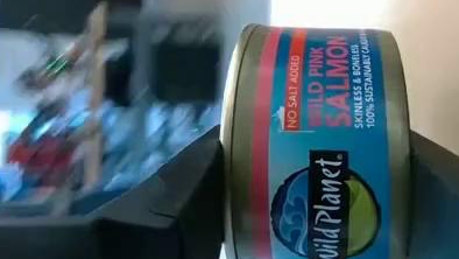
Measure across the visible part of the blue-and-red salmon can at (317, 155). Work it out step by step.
True span ≈ 4.1 cm
Endpoints: (226, 155), (408, 155)
Apparent span = 408 - 226 = 182 px
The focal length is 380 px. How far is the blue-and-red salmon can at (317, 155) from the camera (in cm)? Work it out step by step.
Distance from the camera = focal length · true span / apparent span = 380 · 4.1 / 182 = 8.6 cm
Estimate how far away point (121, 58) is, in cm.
282.3
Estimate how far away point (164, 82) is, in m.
2.588
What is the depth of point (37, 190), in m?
3.064
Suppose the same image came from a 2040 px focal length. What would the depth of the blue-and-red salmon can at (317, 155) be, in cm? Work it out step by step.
Distance from the camera = focal length · true span / apparent span = 2040 · 4.1 / 182 = 46.0 cm
